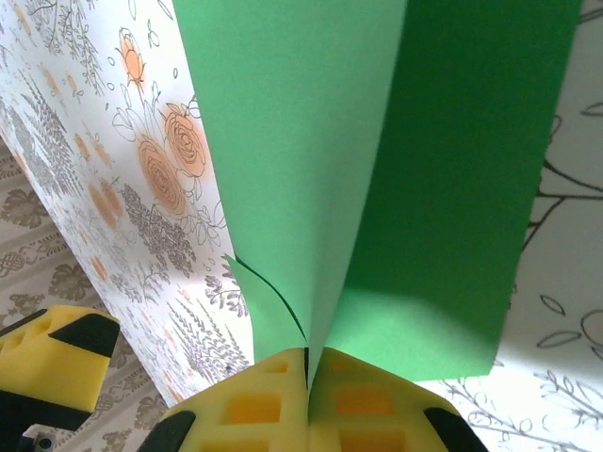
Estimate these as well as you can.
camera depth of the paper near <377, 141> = 77 mm.
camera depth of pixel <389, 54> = 67 mm.
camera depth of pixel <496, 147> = 63 mm.
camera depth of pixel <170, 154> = 158 mm.
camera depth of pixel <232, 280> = 173 mm.
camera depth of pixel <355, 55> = 72 mm.
